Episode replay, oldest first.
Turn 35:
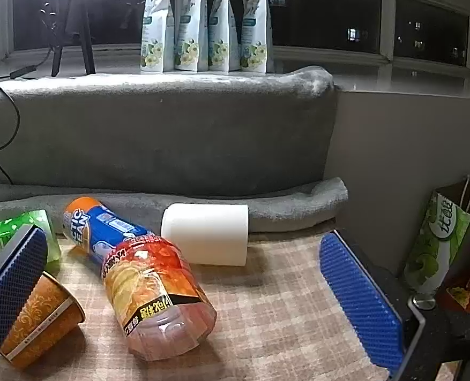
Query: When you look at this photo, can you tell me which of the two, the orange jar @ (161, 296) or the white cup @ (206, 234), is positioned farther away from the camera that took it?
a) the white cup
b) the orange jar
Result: a
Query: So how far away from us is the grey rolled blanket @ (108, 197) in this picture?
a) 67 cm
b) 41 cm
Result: b
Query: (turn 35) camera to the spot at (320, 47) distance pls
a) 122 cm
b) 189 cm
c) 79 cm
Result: a
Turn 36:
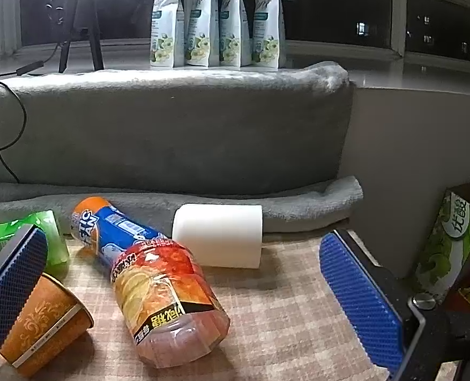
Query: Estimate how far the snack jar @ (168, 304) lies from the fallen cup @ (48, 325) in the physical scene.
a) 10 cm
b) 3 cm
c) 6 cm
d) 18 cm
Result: a
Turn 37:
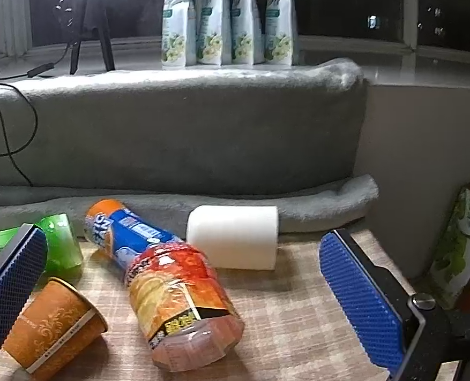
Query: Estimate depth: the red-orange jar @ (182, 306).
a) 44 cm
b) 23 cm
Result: b
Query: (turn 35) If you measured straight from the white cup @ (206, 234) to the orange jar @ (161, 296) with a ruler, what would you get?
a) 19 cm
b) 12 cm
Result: b
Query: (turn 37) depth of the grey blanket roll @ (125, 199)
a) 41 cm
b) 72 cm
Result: a
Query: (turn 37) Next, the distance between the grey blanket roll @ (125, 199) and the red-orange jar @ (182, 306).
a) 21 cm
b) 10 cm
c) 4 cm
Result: a
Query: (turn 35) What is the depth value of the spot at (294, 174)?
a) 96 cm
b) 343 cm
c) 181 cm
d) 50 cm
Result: d
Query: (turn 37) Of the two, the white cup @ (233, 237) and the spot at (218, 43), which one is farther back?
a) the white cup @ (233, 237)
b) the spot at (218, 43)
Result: b
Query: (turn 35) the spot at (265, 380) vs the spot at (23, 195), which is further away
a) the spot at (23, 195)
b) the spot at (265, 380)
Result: a
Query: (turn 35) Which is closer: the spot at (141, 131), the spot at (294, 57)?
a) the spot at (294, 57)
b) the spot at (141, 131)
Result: b
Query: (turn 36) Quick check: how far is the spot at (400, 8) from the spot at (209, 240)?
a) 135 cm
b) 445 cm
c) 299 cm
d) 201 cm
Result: a
